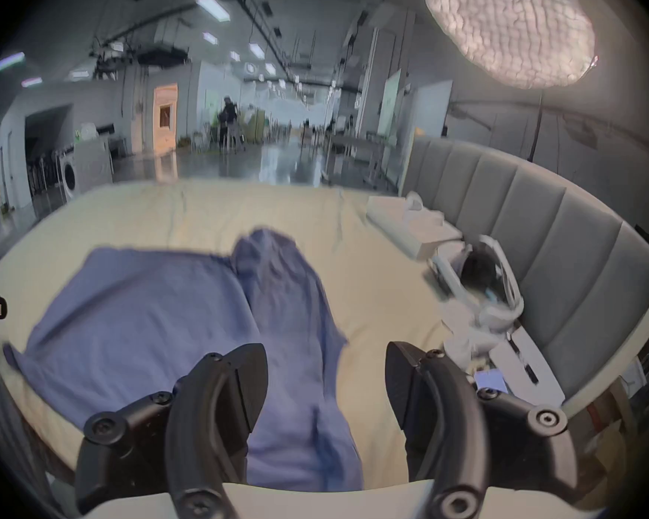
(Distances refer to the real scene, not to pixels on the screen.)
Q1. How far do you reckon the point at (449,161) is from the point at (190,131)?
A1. 7.46 meters.

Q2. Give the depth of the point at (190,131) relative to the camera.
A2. 5.06 meters.

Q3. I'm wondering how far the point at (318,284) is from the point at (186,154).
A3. 6.17 meters.

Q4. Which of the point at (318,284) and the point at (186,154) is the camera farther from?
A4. The point at (186,154).

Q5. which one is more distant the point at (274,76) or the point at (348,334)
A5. The point at (274,76).

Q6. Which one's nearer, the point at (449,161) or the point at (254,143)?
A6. The point at (449,161).

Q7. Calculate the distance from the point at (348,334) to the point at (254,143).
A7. 7.05 meters.

